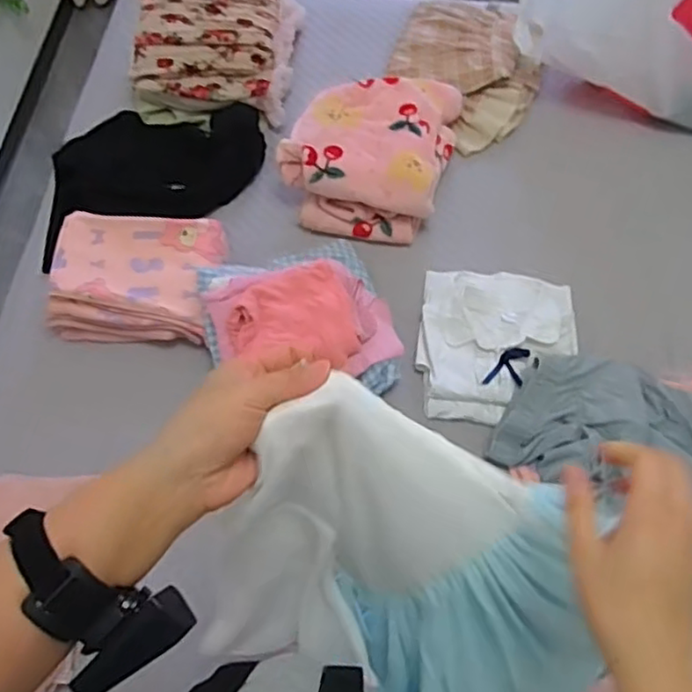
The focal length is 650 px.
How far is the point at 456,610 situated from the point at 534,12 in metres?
1.117

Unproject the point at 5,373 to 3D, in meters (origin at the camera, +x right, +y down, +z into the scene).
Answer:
(-0.526, 0.043, 1.037)

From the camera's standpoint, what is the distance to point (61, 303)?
0.988 metres

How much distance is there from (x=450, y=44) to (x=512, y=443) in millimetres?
794

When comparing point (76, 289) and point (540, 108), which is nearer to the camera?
point (76, 289)

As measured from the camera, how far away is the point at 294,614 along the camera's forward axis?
57.1cm

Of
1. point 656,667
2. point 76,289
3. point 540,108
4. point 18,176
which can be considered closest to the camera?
point 656,667

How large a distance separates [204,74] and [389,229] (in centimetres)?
44.4

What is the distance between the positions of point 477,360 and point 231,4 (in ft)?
2.550

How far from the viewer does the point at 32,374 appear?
1.040m

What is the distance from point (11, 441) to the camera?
1.019m

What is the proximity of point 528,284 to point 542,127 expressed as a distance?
0.348 m

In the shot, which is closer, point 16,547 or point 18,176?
point 16,547

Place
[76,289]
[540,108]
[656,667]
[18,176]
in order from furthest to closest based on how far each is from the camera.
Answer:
[18,176] → [540,108] → [76,289] → [656,667]

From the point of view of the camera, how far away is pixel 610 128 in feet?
3.988

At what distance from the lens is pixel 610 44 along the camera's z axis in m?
1.107

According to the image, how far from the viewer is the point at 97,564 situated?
36.5 cm

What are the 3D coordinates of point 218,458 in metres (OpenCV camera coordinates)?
(-0.073, 0.066, 0.385)

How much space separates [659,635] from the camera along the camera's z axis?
0.350m

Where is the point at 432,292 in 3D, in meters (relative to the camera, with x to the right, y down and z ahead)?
(0.143, -0.086, 1.059)

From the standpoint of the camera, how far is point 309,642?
57.7 centimetres

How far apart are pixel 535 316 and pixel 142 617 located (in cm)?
76.7

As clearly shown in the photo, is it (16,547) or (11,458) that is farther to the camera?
(11,458)
